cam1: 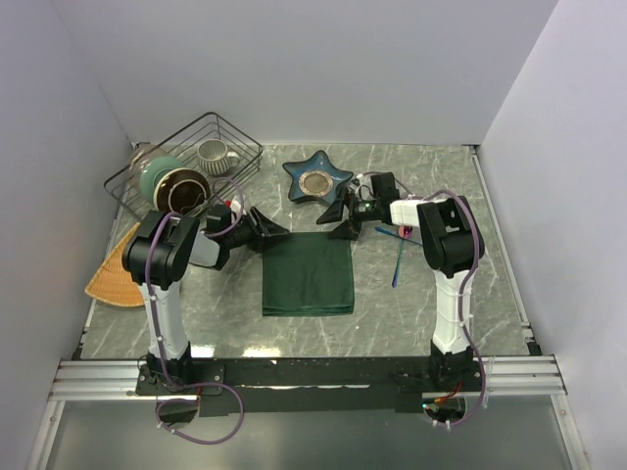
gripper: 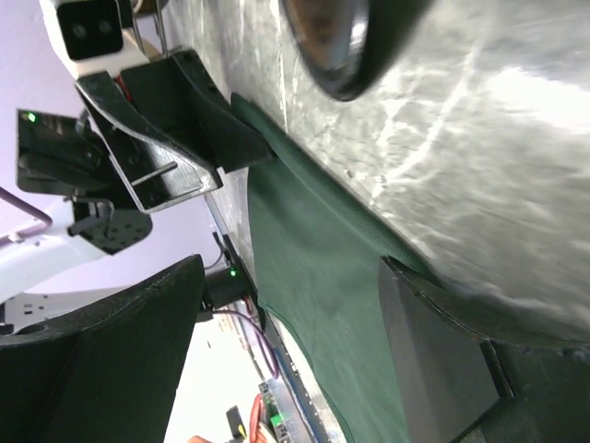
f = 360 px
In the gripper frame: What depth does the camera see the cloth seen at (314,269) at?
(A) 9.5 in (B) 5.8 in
(A)
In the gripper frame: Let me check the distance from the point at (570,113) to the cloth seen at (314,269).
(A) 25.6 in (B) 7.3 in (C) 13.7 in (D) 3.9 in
(B)
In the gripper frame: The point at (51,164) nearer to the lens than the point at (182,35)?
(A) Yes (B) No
(A)
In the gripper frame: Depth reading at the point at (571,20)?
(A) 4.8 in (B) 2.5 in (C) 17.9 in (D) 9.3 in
(B)
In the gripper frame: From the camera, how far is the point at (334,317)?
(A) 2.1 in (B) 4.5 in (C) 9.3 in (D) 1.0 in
(C)
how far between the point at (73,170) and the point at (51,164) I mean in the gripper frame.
0.7 in
